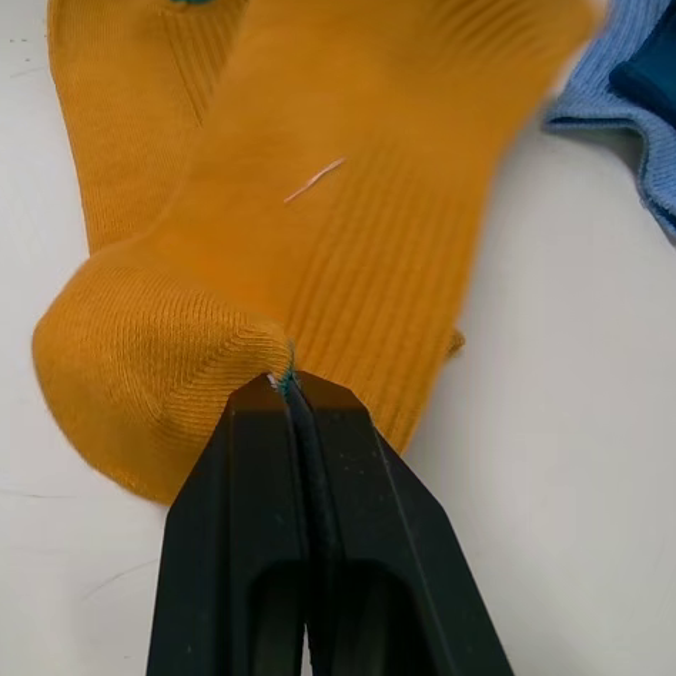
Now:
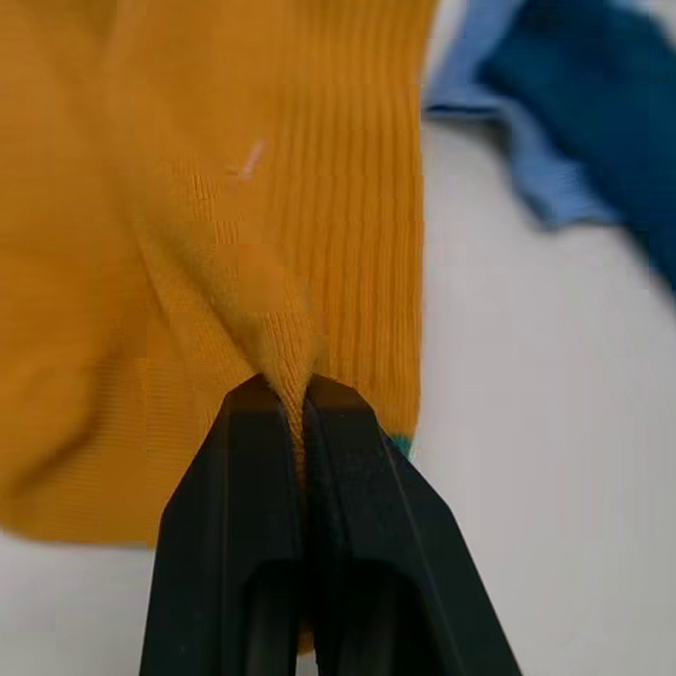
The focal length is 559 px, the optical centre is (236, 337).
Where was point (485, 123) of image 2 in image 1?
[620, 132]
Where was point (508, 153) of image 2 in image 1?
[641, 161]
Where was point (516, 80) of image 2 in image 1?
[656, 87]
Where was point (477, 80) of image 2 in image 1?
[611, 90]
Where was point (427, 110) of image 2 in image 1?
[548, 123]
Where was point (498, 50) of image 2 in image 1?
[638, 57]
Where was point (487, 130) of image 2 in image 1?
[618, 138]
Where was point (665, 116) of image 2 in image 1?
out of view
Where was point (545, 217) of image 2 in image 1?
out of view
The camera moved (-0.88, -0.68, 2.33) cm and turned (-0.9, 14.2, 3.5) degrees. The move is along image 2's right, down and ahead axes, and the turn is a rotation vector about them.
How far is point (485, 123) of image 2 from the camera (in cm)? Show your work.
In image 1: (620, 132)
Lens distortion: too large to triangulate
Estimated depth ≈ 18.5 cm
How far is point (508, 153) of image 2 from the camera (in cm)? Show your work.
In image 1: (641, 161)
Lens distortion: too large to triangulate
Estimated depth ≈ 18.1 cm
